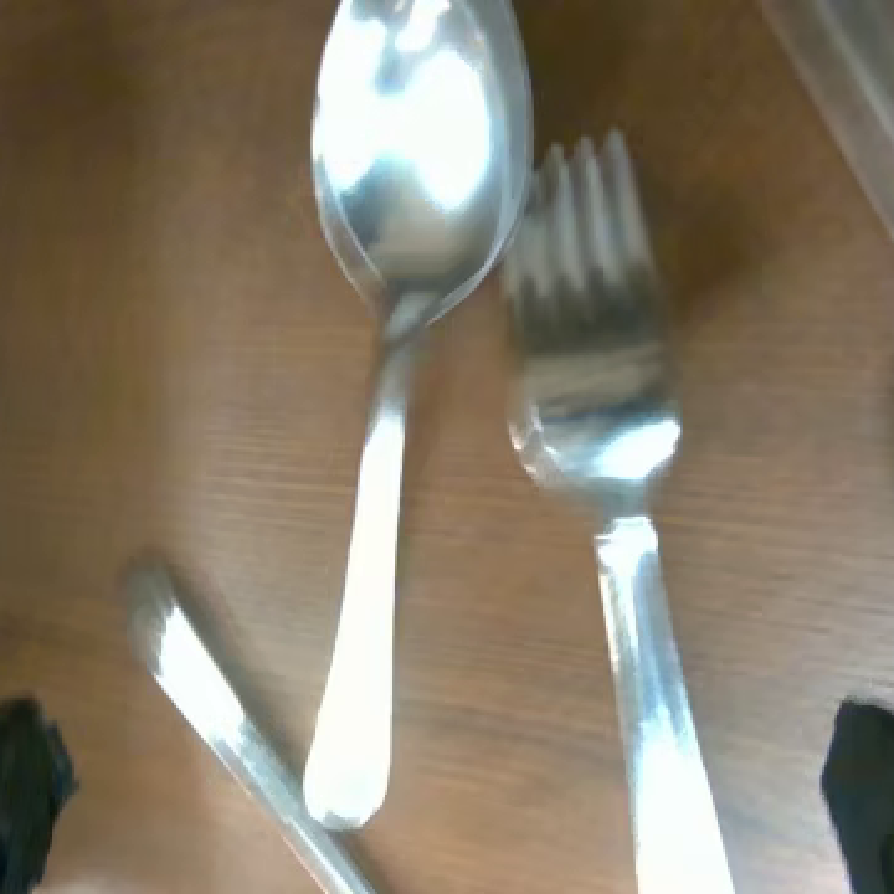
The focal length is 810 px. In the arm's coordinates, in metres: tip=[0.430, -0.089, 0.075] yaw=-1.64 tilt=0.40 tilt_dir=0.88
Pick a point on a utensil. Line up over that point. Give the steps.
Utensil: at (597, 420)
Going straight down, the gripper lands at: (568, 533)
Error right in the picture ~ 0.005 m
Error up in the picture ~ 0.025 m
Picture right, in the arm's axes = (cos(yaw), sin(yaw)) = (cos(-1.64), sin(-1.64)) = (-0.069, -0.998)
Picture up, in the arm's axes = (-sin(yaw), cos(yaw)) = (0.998, -0.069)
Move = error right * picture right + error up * picture up = 0.005 * (-0.069, -0.998) + 0.025 * (0.998, -0.069) = (0.025, -0.007) m
New position = tip + move = (0.430, -0.089) + (0.025, -0.007) = (0.455, -0.096) m
Length of the move = sqrt(0.025**2 + (-0.007)**2) = 0.026 m
Lined up before moving (within 0.02 m)? 0.026 >= 0.02, so no
